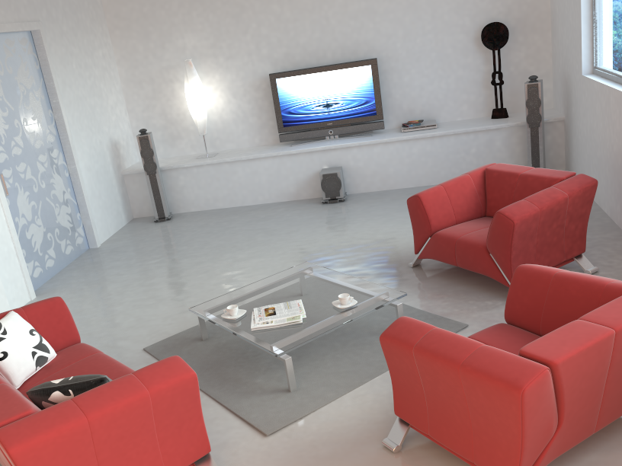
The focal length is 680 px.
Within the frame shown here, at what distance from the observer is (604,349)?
9.35ft

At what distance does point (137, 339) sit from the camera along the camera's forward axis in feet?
17.3

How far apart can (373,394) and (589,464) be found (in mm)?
1260

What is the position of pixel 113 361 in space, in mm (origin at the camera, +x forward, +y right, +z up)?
(4046, -1192, -777)

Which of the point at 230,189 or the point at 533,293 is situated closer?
the point at 533,293

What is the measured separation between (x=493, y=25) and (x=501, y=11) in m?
0.30

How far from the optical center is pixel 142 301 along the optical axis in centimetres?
604

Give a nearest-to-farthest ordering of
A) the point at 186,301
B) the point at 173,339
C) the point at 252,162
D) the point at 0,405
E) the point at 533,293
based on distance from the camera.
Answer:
the point at 0,405
the point at 533,293
the point at 173,339
the point at 186,301
the point at 252,162

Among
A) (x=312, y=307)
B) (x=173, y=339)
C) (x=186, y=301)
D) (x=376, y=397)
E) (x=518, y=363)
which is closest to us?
(x=518, y=363)

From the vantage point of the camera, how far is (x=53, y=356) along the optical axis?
13.8ft

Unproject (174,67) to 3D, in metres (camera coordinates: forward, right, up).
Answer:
(8.93, -1.80, 2.18)

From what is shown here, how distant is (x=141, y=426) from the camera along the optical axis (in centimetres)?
313

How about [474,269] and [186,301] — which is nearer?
[474,269]

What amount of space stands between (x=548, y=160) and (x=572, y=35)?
151 centimetres

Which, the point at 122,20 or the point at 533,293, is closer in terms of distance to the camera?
the point at 533,293

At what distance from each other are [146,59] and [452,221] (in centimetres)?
521

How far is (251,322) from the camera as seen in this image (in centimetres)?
447

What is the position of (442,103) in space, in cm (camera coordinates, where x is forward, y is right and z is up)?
(863, 166, 164)

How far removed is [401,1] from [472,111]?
162 cm

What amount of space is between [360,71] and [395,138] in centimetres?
96

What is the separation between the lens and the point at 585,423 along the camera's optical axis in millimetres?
3010

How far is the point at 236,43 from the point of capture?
28.6 feet

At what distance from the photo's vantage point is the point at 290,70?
8750 mm
